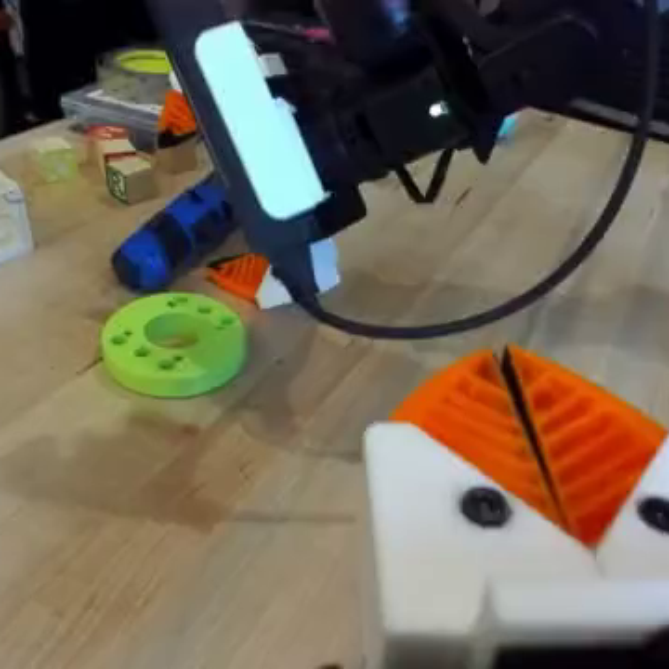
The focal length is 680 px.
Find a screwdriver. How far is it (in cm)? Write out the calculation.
Pixel: (179, 229)
Edges: (157, 214), (195, 263)
Size in the image = √((195 − 157)² + (263 − 214)²) = 62 px
Physical size ≈ 4.4 cm
Distance = focal length × physical size / size in the image = 680 × 4.4 / 62 = 48.3 cm
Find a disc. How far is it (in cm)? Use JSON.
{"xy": [173, 344], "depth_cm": 43.5}
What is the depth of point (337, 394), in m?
0.422
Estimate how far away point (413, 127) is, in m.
0.313
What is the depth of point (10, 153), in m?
0.647
